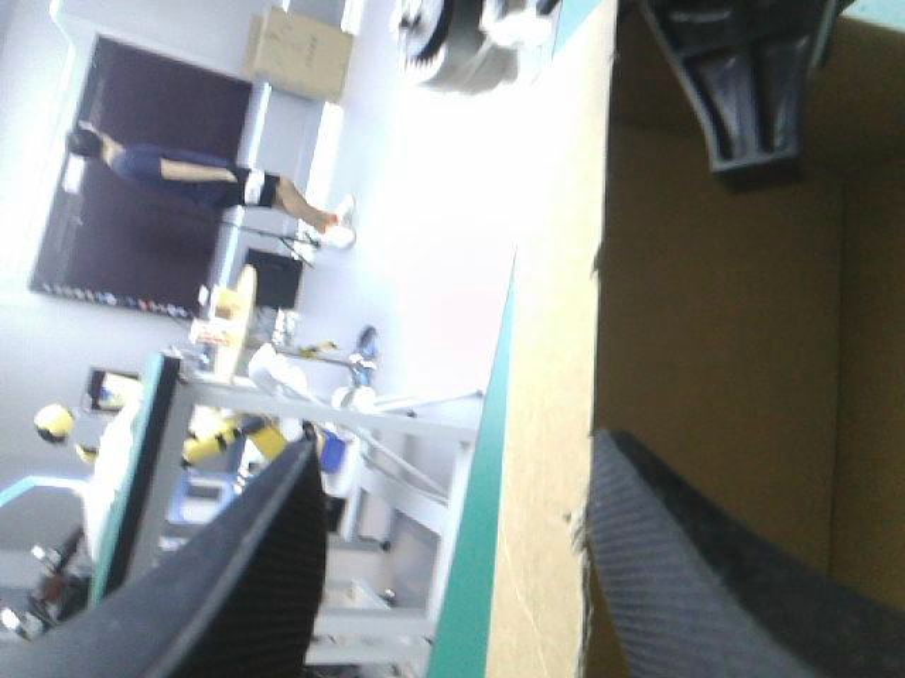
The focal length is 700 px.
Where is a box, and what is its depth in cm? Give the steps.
Location: (300, 52)
Edge pixels: (249, 40), (347, 68)
Size in pixels = √((347 − 249)² + (68 − 40)²) = 102 px
Physical size ≈ 82.4 cm
Depth = focal length × physical size ÷ size in pixels = 700 × 82.4 ÷ 102 = 565.5 cm
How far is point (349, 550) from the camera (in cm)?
302.2
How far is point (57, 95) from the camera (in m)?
5.391
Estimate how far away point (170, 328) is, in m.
5.391
